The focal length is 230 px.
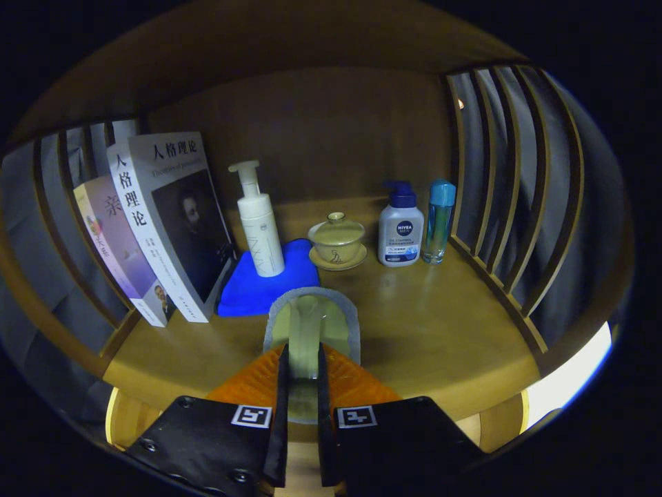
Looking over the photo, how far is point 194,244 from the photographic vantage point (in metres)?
0.250

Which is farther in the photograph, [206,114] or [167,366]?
[206,114]

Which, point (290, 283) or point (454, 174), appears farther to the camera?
point (454, 174)

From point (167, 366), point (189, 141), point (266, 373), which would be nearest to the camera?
point (266, 373)

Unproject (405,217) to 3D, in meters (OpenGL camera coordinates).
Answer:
(0.096, 0.047, -0.279)

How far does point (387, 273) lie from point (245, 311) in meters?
0.203

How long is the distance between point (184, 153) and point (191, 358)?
29.8 centimetres

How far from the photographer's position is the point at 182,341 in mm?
217

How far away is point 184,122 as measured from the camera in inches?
10.56

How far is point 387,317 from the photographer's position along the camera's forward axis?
24.3 cm

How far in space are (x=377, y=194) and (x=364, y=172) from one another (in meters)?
0.046

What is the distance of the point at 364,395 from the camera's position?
0.078 m

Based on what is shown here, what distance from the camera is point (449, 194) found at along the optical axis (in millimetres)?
259

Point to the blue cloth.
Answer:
(265, 283)

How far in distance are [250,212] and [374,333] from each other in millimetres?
217

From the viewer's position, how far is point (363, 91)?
0.266m

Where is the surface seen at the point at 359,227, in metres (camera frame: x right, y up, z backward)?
(0.042, 0.035, -0.324)

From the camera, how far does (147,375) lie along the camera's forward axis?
0.515 feet
